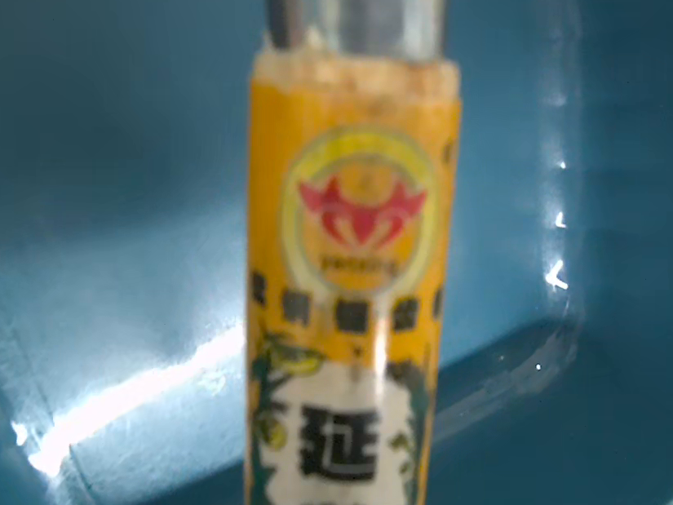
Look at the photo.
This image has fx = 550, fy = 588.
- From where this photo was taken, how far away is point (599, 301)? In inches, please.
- 8.5in
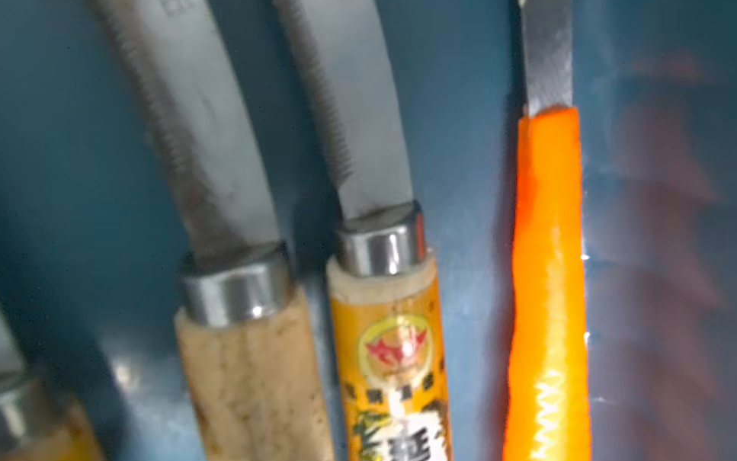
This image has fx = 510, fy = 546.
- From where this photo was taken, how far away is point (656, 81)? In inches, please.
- 3.8in
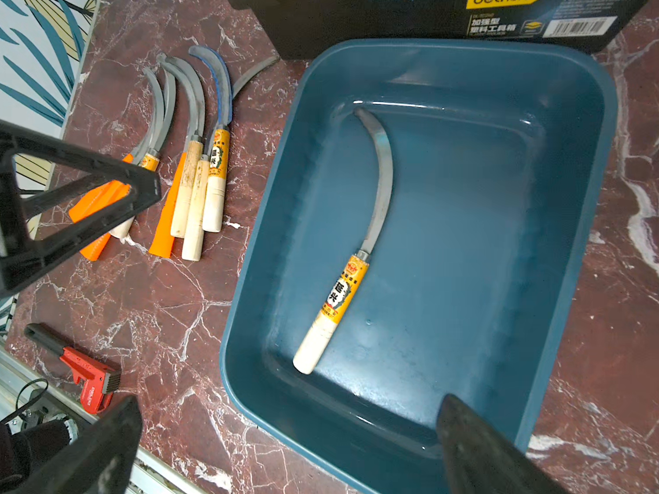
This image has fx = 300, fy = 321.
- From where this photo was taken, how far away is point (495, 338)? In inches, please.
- 11.6in
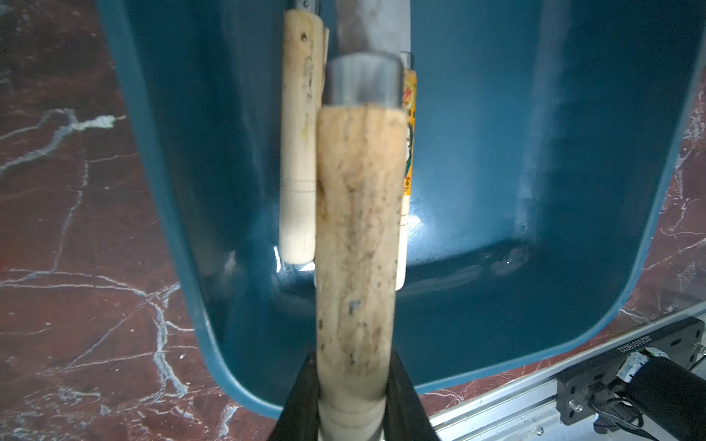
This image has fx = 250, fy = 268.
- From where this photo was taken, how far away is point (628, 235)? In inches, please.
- 6.0in
